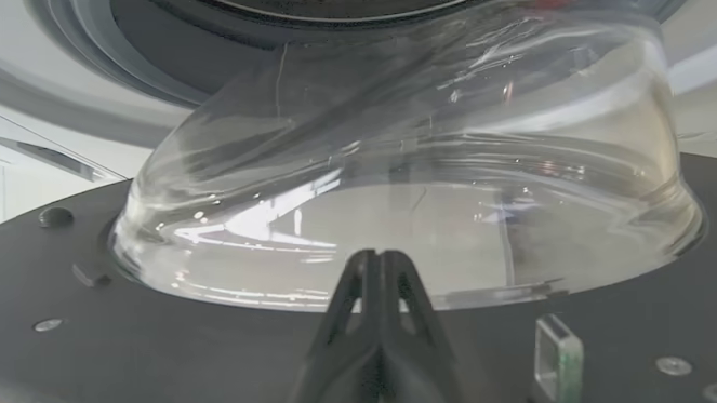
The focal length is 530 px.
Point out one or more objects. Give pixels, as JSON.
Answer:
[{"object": "glass bowl", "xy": [406, 144]}]

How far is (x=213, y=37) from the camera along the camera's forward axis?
0.353m

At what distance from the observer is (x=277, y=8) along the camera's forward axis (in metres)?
0.396

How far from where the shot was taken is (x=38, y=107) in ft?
0.966

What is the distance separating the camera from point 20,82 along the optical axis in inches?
11.03

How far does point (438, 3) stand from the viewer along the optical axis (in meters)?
0.420

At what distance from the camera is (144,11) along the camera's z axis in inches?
11.70

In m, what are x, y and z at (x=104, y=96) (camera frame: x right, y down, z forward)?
(-0.150, -0.062, 0.312)

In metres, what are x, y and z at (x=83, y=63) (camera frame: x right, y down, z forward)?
(-0.142, -0.072, 0.274)

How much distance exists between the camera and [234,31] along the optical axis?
0.368 metres

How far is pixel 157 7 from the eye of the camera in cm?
31.2
